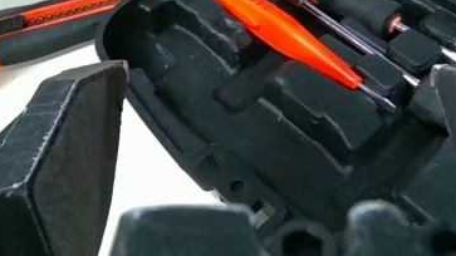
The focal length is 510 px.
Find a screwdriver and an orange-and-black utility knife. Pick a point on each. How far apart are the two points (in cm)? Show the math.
Screwdriver: pixel (260, 15), depth ~ 24.0 cm
Orange-and-black utility knife: pixel (9, 37), depth ~ 26.9 cm
Gap across the image ~ 13.4 cm
Depth gap = 26.9 - 24.0 = 2.9 cm
Straight-line distance = sqrt(gap across the image**2 + depth gap**2) = sqrt(13.4**2 + 2.9**2) = 13.7 cm
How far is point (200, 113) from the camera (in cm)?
22.1
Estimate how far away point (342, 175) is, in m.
0.20
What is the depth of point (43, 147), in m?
0.07
